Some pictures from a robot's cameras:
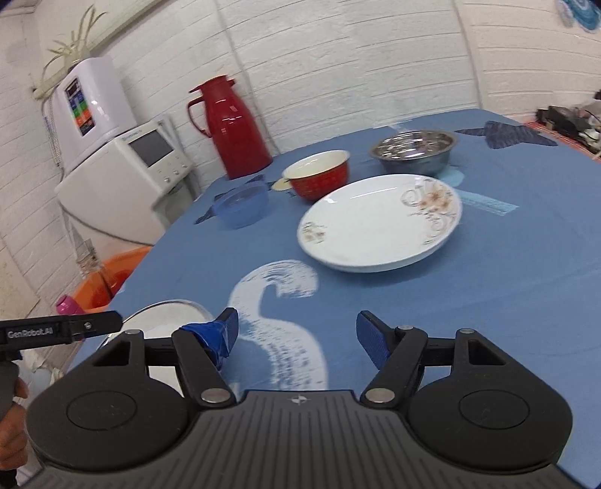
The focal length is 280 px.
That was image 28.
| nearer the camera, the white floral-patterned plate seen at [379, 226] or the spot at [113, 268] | the white floral-patterned plate seen at [379, 226] |
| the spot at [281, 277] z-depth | 31.2 centimetres |
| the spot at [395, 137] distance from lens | 44.3 centimetres |
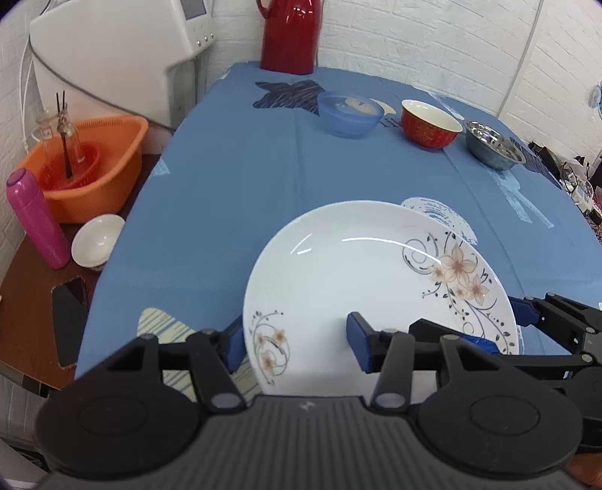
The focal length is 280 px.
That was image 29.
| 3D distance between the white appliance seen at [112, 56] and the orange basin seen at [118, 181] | 29.9 centimetres |
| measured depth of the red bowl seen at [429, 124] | 36.2 centimetres |
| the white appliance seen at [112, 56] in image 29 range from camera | 37.2 centimetres |
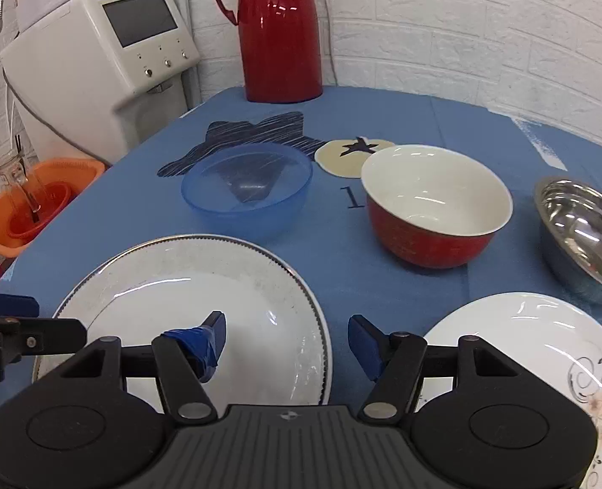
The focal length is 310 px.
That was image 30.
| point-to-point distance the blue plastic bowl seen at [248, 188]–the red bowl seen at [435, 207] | 16.2 centimetres |
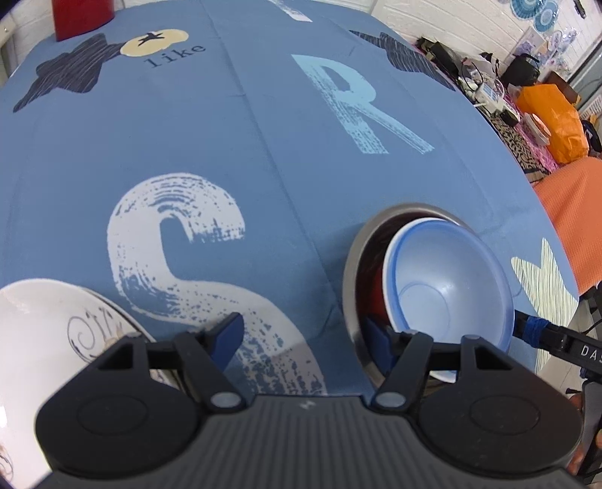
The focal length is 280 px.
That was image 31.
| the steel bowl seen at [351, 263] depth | 15.2 centimetres |
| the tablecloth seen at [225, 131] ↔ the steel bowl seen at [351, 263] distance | 17.1 centimetres |
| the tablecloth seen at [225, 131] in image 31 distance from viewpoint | 23.1 centimetres |
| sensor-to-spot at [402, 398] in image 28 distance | 5.6 centimetres |
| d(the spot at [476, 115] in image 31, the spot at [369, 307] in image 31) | 49.5 centimetres |
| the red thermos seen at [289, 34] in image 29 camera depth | 50.6 centimetres |
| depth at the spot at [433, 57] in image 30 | 46.0 centimetres |
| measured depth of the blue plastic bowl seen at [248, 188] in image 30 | 27.8 centimetres |
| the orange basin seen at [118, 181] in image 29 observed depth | 40.5 centimetres |
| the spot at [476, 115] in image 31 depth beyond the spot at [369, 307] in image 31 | 28.2 centimetres |
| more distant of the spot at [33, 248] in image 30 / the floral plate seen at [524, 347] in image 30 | the spot at [33, 248] in image 30 |
